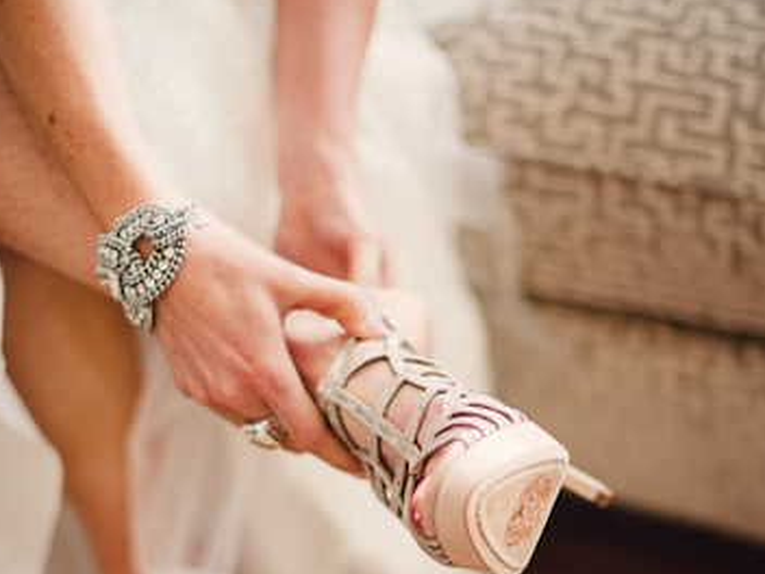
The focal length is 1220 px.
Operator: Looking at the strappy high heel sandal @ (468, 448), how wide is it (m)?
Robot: Best guess: 0.075 m.
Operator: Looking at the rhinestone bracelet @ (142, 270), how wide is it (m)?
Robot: Best guess: 0.045 m.
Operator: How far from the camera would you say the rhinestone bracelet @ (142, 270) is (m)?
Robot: The depth is 0.650 m.
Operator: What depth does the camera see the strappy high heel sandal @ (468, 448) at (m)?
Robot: Somewhere near 0.580 m.
